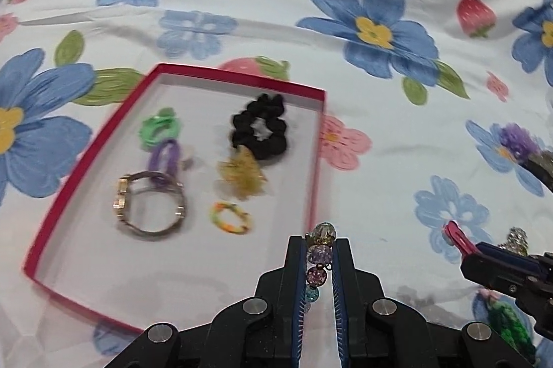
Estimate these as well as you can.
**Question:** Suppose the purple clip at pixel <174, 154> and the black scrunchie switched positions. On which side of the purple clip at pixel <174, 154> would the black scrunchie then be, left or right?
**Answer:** left

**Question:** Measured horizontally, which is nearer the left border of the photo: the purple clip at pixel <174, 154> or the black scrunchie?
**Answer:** the purple clip

